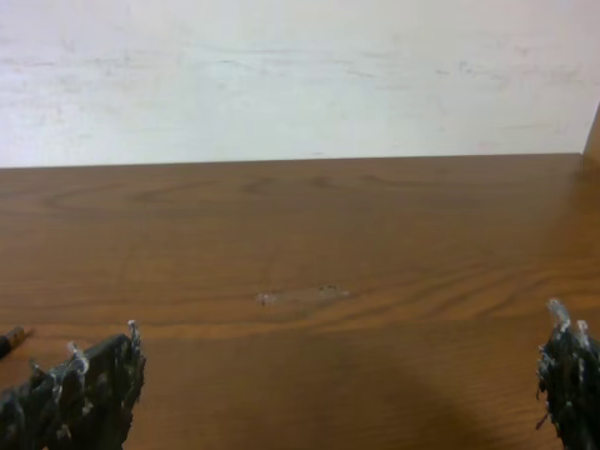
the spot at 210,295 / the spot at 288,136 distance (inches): 12.4
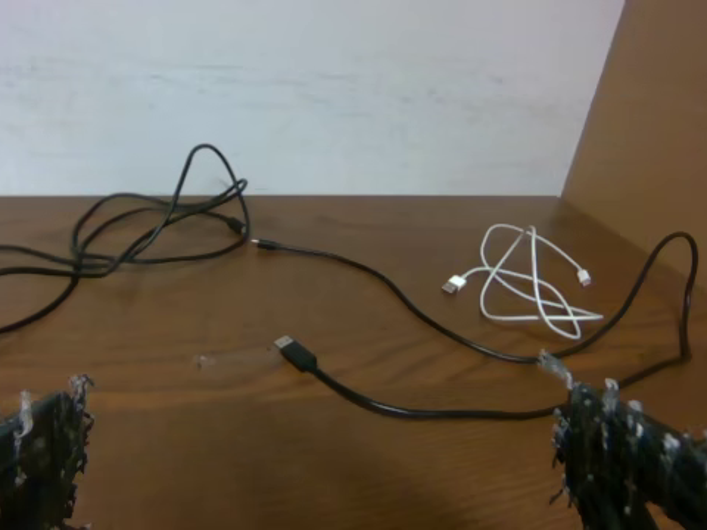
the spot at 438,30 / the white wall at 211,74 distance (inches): 10.7
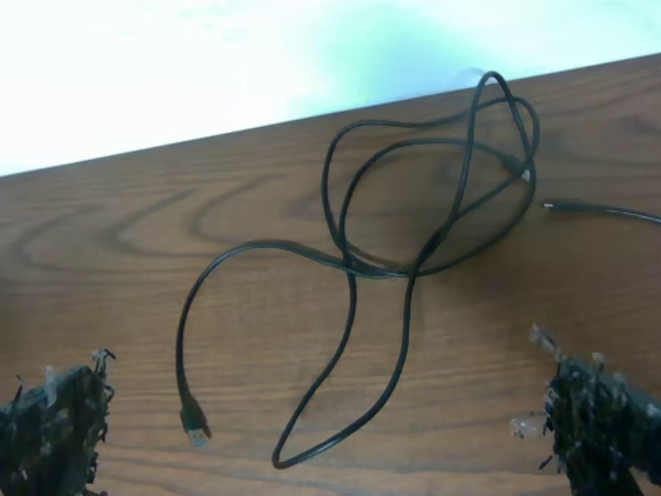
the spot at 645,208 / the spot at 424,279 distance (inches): 7.2
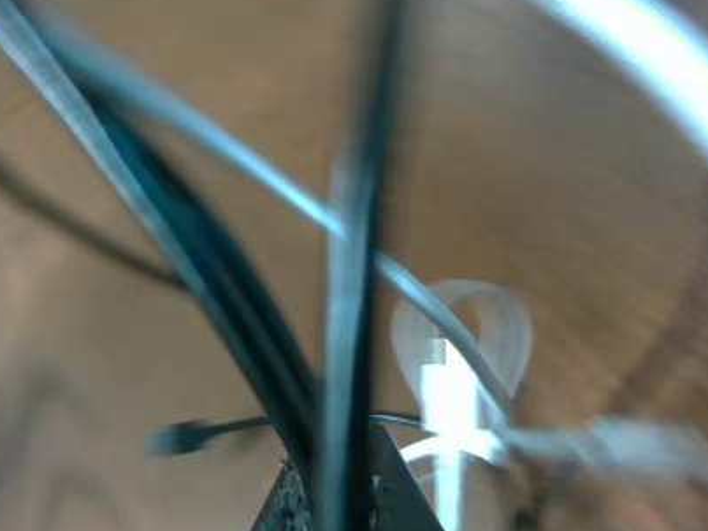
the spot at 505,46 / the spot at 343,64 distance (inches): 5.3
